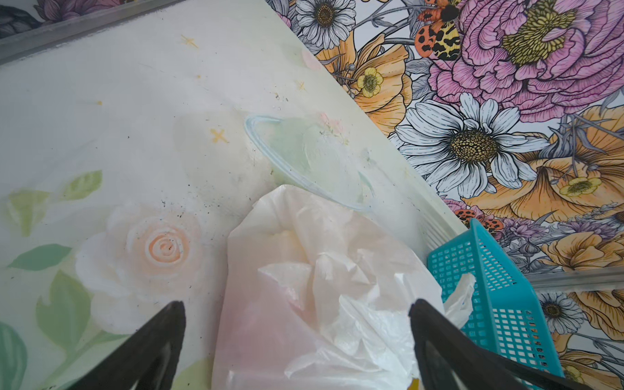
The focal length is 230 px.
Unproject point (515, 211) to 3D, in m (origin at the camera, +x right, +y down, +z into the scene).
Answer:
(0.562, 0.041, 0.681)

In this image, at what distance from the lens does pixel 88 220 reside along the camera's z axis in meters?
0.175

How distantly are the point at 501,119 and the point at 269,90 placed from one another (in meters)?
0.511

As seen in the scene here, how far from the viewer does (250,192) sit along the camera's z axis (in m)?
0.279

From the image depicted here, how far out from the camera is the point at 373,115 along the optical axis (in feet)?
1.965

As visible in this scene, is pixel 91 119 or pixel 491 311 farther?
pixel 491 311

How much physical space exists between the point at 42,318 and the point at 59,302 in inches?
0.40

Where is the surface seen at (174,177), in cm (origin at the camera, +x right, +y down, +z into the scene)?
(-14.0, -1.6, 22.8)

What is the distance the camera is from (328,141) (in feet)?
1.389

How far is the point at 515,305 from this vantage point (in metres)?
0.543

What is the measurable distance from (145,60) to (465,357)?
0.348 m

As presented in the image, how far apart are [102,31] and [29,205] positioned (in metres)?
0.186

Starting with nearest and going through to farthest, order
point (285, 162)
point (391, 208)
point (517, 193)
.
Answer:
1. point (285, 162)
2. point (391, 208)
3. point (517, 193)

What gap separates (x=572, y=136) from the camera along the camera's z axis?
0.514 metres

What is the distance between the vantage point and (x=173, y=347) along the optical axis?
83mm

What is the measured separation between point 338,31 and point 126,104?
1.441 ft

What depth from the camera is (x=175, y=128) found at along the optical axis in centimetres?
24.5

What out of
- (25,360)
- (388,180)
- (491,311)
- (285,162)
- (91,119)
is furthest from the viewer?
(388,180)

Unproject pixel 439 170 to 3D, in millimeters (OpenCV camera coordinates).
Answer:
(349, -64, 657)

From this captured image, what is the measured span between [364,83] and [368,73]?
24 mm

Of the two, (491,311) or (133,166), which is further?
(491,311)

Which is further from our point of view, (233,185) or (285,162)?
(285,162)

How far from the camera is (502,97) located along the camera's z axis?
1.632 feet
